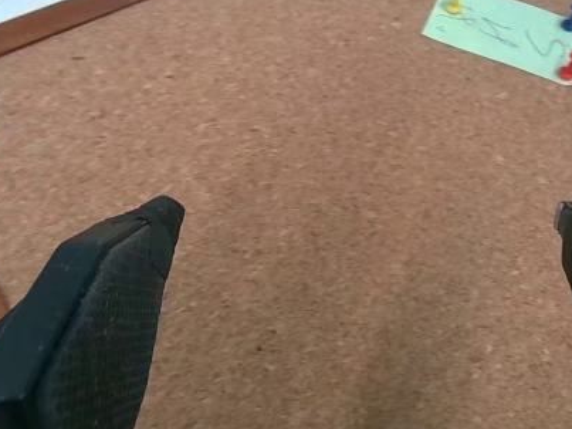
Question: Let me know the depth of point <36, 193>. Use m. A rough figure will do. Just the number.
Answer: 0.21

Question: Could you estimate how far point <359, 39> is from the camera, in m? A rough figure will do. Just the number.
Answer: 0.25

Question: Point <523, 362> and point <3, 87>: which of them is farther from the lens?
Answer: point <3, 87>

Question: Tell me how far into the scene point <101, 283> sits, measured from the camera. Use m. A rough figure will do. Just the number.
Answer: 0.07

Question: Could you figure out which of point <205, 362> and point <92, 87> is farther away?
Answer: point <92, 87>

